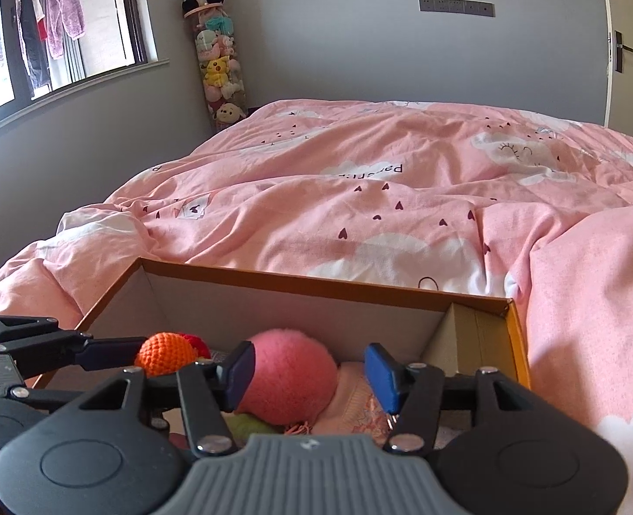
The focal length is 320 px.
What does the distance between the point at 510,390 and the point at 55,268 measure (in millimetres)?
456

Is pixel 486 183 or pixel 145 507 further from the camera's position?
pixel 486 183

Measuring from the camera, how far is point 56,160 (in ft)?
3.514

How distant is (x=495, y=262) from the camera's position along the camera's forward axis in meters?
0.324

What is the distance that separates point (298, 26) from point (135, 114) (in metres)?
1.118

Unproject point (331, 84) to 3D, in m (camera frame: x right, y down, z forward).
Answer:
(0.099, -1.097, 1.866)

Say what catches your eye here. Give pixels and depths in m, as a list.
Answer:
- fluffy pink plush ball (289, 377): 0.201 m
- box (317, 283): 0.220 m

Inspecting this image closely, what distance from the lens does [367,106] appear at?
103.7 cm

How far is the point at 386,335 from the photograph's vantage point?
233 millimetres

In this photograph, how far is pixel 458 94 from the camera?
64.29 inches

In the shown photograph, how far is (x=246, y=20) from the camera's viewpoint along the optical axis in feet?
5.654

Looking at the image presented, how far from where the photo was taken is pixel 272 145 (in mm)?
717

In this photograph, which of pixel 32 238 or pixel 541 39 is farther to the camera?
pixel 541 39

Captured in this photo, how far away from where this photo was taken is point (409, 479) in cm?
4.3

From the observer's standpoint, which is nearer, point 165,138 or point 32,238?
point 32,238

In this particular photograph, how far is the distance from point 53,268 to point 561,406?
53.9 centimetres

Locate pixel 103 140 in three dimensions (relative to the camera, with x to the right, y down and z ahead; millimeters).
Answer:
(-1056, -595, 1302)

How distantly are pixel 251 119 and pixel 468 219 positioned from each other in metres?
0.901
